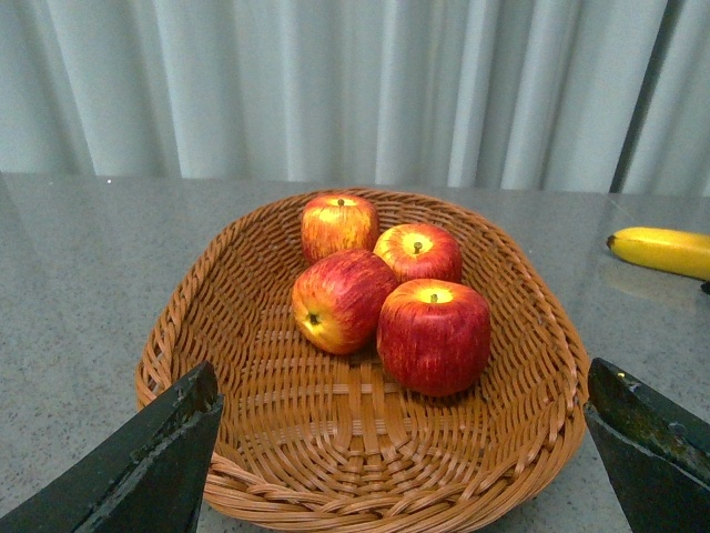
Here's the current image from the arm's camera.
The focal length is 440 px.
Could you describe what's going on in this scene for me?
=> A round wicker basket holding four red and yellow apples sits on a grey speckled surface, with a yellow banana partly in view off to the right. Pale, pleated drapery hangs behind it, and two dark gripper fingers reach in from the lower corners.
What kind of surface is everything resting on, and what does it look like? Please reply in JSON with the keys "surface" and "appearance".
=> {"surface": "tabletop or counter", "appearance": "grey and speckled"}
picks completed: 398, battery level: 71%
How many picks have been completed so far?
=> 398 picks
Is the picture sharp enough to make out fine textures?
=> Yes, the image is fairly clear and fine textures are easy to make out.
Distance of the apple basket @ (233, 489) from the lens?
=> The distance between the lens and the apple basket @ (233, 489) is 165 mm.
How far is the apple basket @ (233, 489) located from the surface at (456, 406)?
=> From the apple basket @ (233, 489) to the surface at (456, 406) it is 152 mm.
